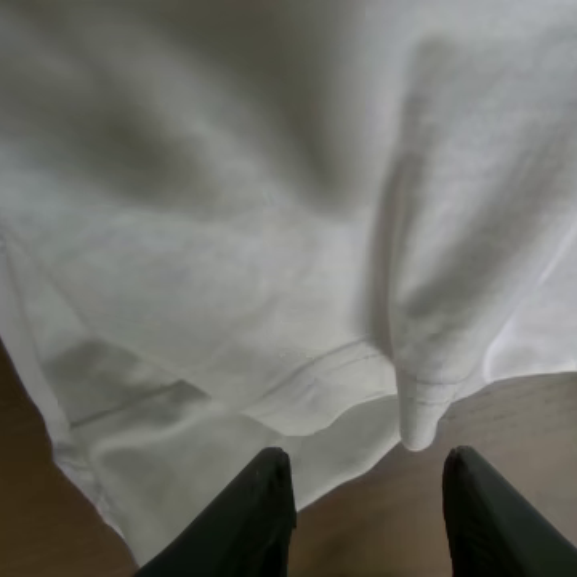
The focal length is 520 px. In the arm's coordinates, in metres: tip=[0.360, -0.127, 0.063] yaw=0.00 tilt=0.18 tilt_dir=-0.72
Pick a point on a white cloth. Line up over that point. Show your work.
White cloth: at (295, 215)
Where the gripper would land: (332, 265)
Offset right in the image ≈ -0.010 m
Offset up in the image ≈ 0.017 m
Image right, in the arm's axes = (cos(yaw), sin(yaw)) = (cos(0.00), sin(0.00)) = (1.000, 0.000)
Image up, in the arm's axes = (-sin(yaw), cos(yaw)) = (0.000, 1.000)
Move = offset right × image right + offset up × image up = -0.010 × (1.000, 0.000) + 0.017 × (0.000, 1.000) = (-0.010, 0.017) m
Goal = tip + move = (0.360, -0.127) + (-0.010, 0.017) = (0.350, -0.110) m
Distance to move = √((-0.010)² + 0.017²) = 0.01972 m
Lined up to begin with (within 0.02 m)? 0.01972 < 0.02, so yes
